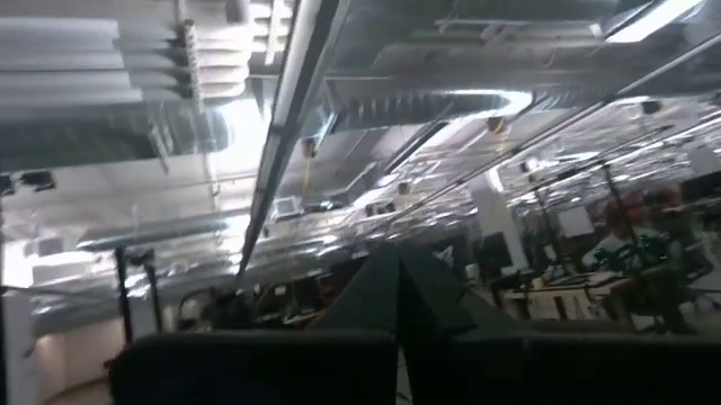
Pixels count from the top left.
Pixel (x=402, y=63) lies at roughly 281.8 centimeters from the camera.
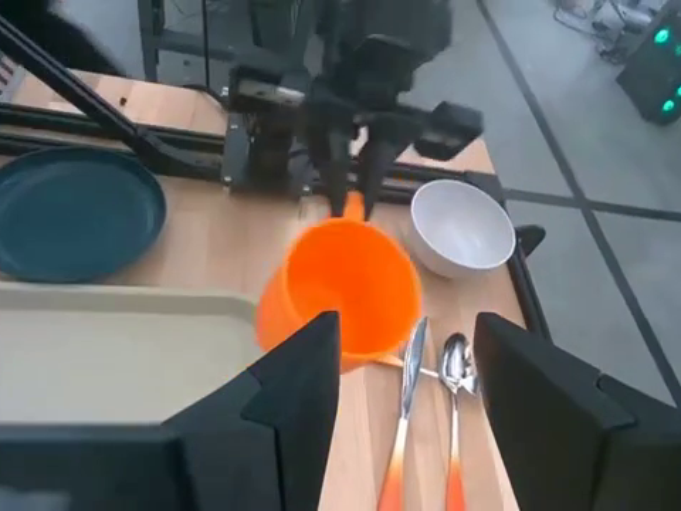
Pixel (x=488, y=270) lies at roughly 56.9 centimeters from the camera.
